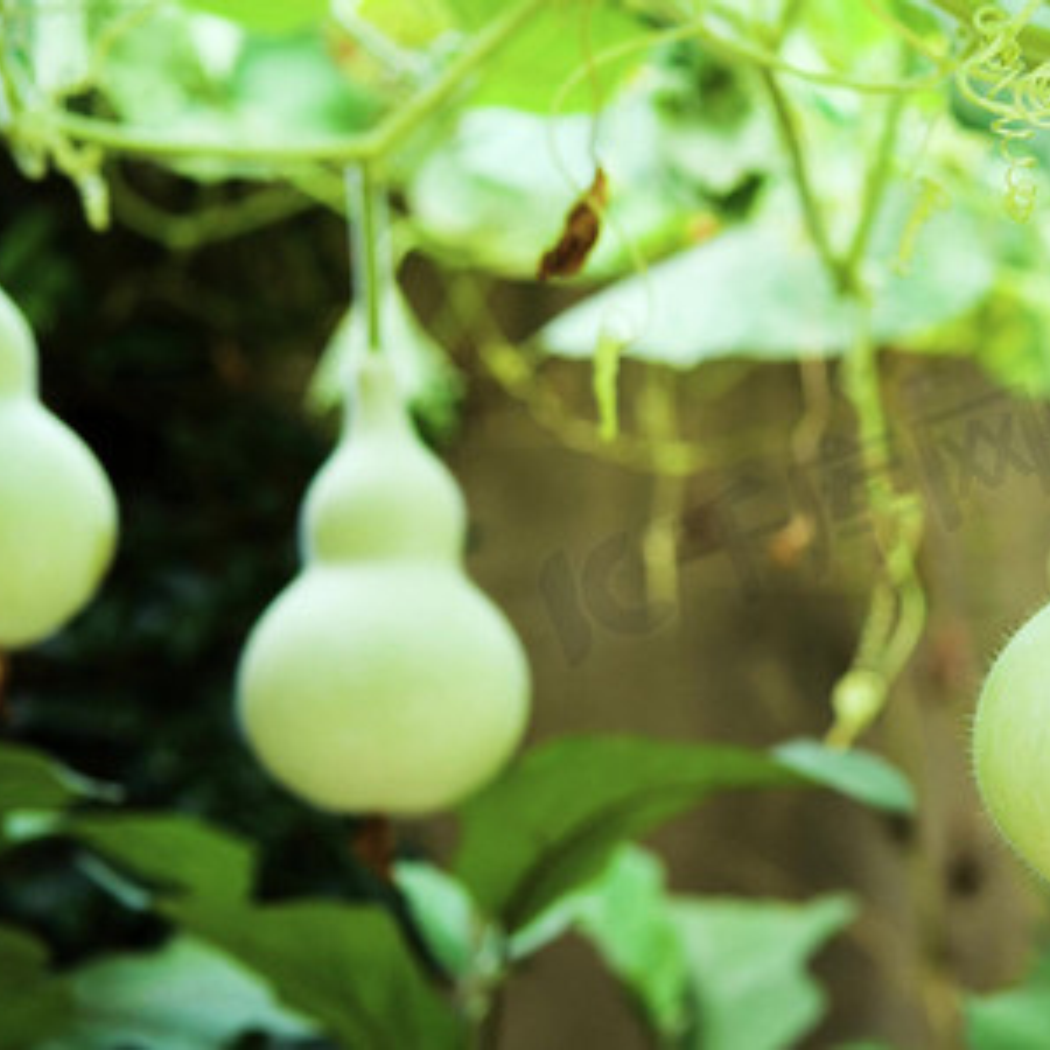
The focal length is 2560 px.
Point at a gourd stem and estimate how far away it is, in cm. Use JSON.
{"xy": [369, 250], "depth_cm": 96.7}
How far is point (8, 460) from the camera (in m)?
0.917
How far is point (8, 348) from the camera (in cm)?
95.3
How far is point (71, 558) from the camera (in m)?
0.928
